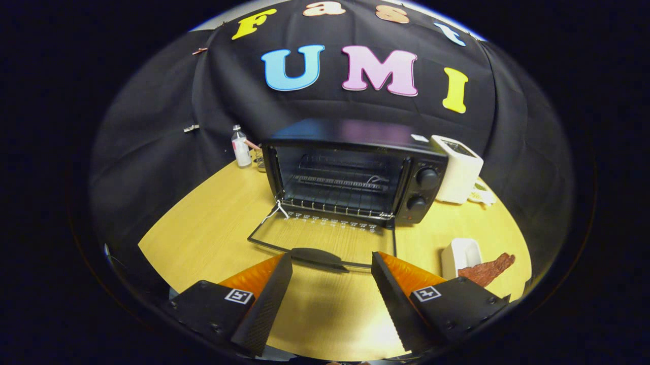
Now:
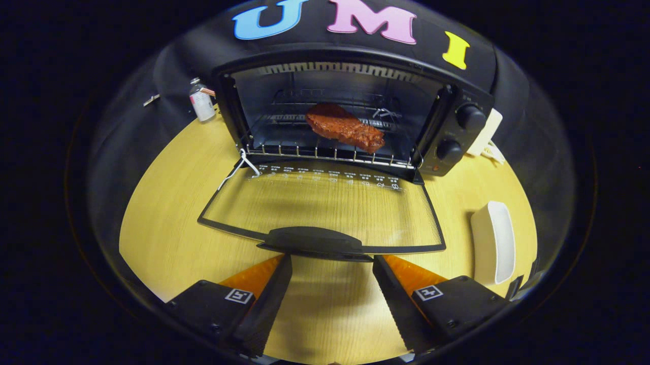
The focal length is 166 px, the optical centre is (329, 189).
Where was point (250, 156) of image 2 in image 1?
[283, 205]
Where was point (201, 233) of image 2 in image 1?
[238, 248]
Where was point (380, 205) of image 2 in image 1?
[364, 242]
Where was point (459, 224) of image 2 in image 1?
[430, 258]
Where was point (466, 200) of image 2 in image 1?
[440, 239]
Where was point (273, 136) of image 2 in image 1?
[298, 191]
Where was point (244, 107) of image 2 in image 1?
[281, 172]
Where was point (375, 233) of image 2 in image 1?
[358, 259]
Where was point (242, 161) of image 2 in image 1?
[278, 208]
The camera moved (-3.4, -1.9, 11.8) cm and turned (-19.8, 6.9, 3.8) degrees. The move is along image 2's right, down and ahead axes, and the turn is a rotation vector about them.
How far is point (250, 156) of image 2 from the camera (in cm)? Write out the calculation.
Same point in image 1: (283, 205)
Lens distortion: too large to triangulate
Depth by eye ≈ 21.3 cm
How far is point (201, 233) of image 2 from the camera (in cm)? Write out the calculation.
Same point in image 1: (238, 248)
Lens distortion: too large to triangulate
Depth by eye ≈ 17.8 cm
